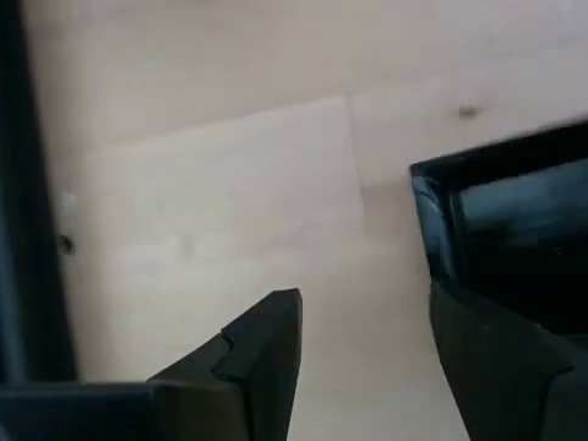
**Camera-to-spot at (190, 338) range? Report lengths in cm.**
About 14.4cm from the camera.

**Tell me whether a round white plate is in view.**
No, there isn't one.

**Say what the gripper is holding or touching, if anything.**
The gripper's jaws are open and don't appear to be holding anything.

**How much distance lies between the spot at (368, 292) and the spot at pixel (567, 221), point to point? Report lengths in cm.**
Close to 6.2cm.

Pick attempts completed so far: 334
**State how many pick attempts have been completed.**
334 pick attempts

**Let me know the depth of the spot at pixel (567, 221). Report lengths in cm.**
Somewhere near 10.8cm.

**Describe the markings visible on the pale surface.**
Wood-like seams and small dark knots

